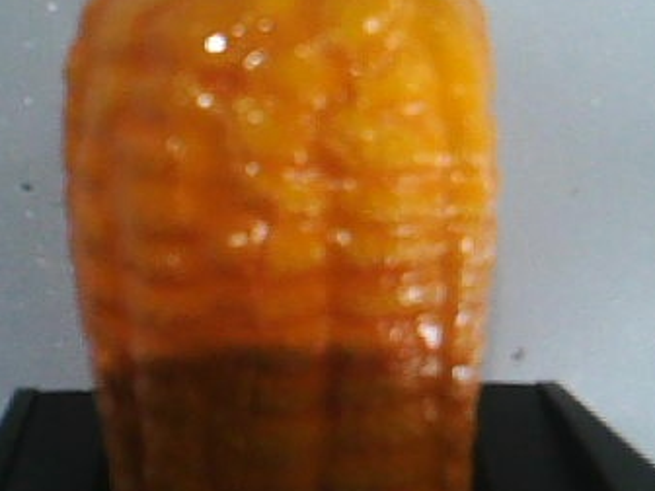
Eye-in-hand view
Find the corn and give the pixel.
Answer: <283, 285>
Depth-wise, the spot at pixel <316, 135> or the spot at pixel <0, 131>: which comes first?
Answer: the spot at pixel <316, 135>
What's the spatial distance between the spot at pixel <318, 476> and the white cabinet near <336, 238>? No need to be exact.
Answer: no white cabinet in this image
